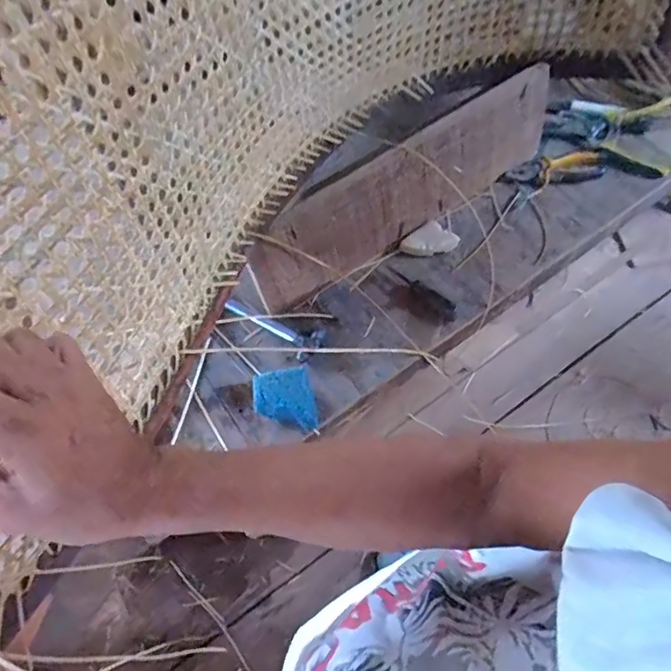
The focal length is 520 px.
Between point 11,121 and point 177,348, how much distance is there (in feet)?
0.797

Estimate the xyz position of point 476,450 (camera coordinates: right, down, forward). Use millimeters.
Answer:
(100, 82, 370)

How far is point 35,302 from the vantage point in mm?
343

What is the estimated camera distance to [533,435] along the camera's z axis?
4.342ft

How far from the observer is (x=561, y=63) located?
2.532 ft

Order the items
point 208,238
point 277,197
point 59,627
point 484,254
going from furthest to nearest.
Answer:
point 59,627 → point 484,254 → point 277,197 → point 208,238

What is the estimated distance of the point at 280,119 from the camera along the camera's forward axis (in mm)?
581

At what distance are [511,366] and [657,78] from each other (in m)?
0.817

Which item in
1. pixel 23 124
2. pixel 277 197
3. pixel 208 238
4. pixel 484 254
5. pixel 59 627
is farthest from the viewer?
pixel 59 627

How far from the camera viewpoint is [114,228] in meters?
0.395

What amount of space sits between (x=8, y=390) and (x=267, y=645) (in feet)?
3.789

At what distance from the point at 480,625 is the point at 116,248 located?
37.0 cm

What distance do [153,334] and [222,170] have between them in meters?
0.177

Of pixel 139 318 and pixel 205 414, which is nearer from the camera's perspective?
pixel 139 318

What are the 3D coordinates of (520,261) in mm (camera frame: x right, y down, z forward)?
(270, -108, 760)

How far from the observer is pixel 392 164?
0.676m

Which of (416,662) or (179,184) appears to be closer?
(416,662)

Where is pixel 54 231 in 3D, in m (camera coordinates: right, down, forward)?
(-0.186, -0.069, 0.343)

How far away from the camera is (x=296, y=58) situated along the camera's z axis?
560 millimetres

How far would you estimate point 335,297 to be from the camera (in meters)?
0.750

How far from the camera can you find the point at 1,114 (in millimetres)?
294

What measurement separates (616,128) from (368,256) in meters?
0.471
